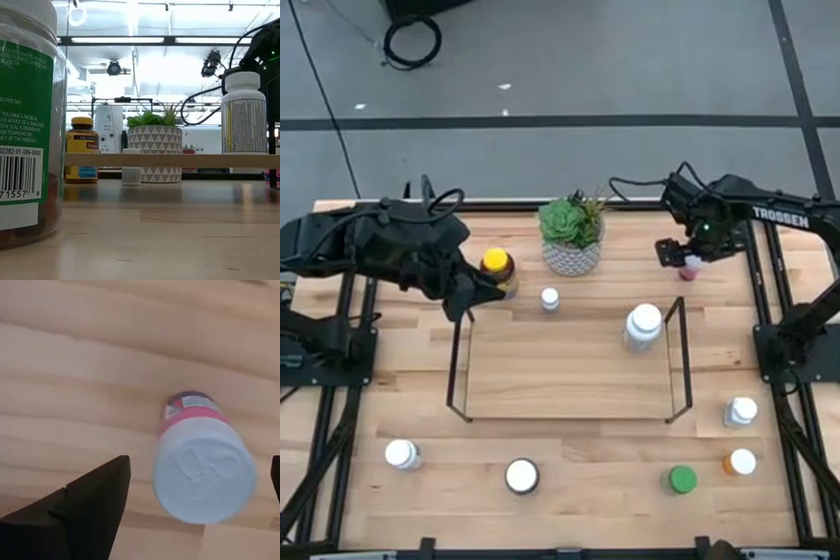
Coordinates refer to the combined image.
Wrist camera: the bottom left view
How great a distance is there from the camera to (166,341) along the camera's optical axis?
0.160 meters

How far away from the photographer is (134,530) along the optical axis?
8.01 inches

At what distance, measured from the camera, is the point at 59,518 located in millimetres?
60

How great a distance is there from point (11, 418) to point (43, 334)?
0.203 feet

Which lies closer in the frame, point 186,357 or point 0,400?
point 186,357

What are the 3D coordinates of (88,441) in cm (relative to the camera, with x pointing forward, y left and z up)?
(18.5, 3.5, -1.5)

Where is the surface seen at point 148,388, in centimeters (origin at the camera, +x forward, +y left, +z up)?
(17.0, -0.7, 2.1)

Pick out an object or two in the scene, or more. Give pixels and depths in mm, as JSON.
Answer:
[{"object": "white cap", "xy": [204, 470], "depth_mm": 95}]

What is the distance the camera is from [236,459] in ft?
0.299

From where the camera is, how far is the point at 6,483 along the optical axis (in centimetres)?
20.2

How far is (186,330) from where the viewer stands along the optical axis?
157 millimetres

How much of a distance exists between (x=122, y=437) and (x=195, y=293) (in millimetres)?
105

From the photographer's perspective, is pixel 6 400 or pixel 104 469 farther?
pixel 6 400

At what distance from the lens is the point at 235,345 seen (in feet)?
0.508

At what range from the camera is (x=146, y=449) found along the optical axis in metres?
0.182

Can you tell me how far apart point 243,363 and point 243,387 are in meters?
0.016

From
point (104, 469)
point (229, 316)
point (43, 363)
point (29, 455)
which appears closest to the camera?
point (104, 469)

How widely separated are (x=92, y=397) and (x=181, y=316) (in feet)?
0.257
